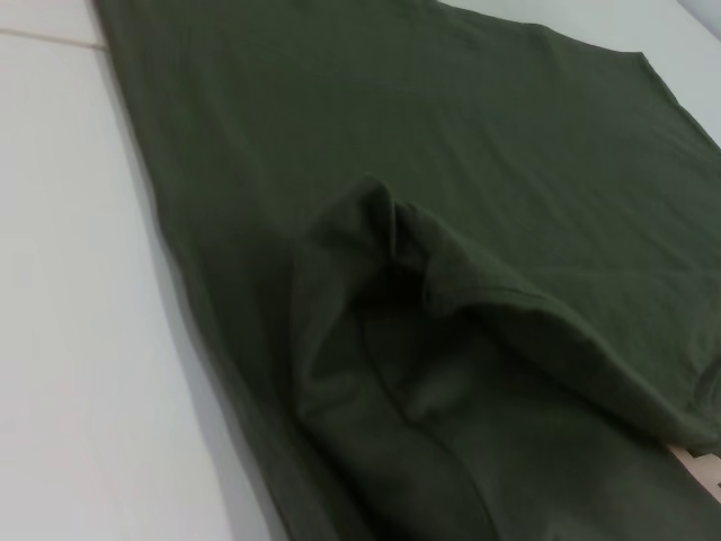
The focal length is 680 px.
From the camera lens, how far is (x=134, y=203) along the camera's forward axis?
24.8 centimetres

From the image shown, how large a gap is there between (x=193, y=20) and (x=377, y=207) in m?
0.185

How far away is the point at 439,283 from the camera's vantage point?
0.220m

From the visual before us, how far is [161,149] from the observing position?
0.897 ft

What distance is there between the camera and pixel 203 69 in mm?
320

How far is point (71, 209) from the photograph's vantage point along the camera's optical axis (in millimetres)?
234

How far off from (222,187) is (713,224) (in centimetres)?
36.1

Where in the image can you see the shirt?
(428, 283)

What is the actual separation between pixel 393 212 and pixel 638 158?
13.41 inches

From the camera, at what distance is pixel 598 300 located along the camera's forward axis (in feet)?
1.123

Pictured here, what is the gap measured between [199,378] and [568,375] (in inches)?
5.71

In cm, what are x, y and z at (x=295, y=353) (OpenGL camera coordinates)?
(-1.9, -2.6, -22.8)

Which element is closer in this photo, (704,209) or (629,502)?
(629,502)

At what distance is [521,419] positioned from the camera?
257 millimetres

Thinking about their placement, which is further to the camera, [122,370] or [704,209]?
[704,209]

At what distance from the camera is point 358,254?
227mm

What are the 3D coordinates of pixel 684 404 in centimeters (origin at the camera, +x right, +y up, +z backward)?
(15.1, -5.9, -31.6)

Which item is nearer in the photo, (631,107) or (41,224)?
(41,224)
